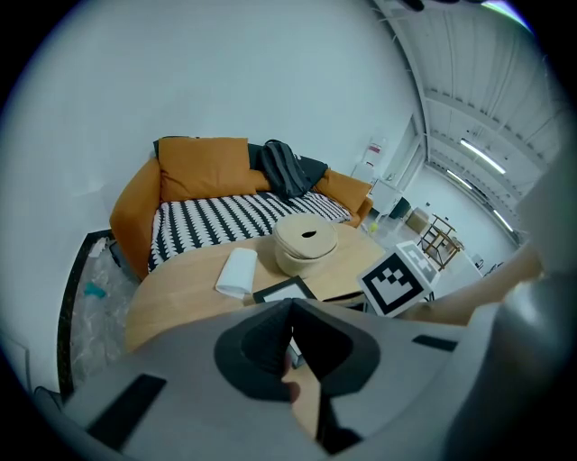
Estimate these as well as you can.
Input: Depth to the point at (367, 279), please. In m, please. A rough figure will do. Return JSON.
Output: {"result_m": 0.15}
Input: Give a pixel on a dark backpack, and its distance along the optical axis in m. Return JSON.
Output: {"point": [287, 166], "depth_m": 0.93}
